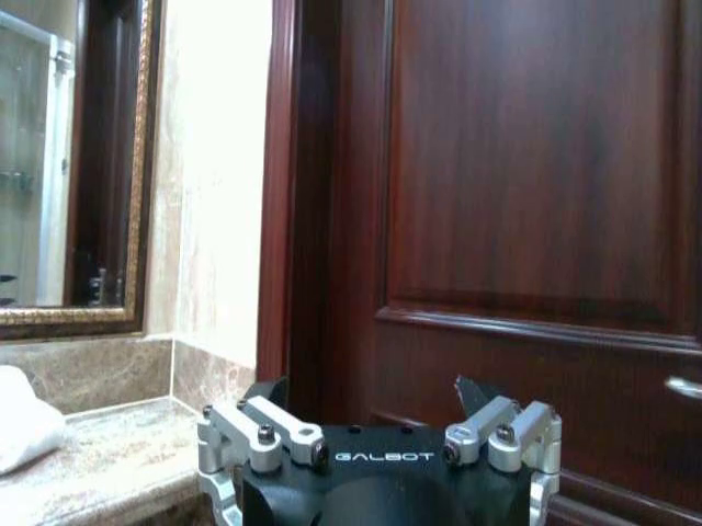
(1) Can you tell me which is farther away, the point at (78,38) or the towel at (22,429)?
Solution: the point at (78,38)
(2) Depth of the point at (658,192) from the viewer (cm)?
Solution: 42.4 cm
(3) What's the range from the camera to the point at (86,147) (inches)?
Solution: 65.9 in
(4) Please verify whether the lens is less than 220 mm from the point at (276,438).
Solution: yes
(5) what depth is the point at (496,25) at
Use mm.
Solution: 563 mm
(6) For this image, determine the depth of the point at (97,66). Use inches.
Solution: 67.1 in
